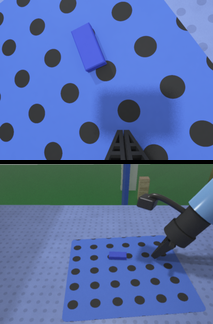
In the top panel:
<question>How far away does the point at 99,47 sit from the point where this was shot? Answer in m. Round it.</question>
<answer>approx. 0.15 m</answer>
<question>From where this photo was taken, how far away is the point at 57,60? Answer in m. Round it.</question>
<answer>approx. 0.17 m</answer>
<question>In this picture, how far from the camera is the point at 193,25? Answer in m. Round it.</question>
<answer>approx. 0.14 m</answer>
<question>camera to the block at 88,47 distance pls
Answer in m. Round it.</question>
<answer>approx. 0.15 m</answer>
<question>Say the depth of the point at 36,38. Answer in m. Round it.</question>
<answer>approx. 0.18 m</answer>
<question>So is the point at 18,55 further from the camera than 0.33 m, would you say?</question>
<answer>no</answer>
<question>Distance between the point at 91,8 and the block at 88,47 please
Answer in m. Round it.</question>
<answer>approx. 0.05 m</answer>
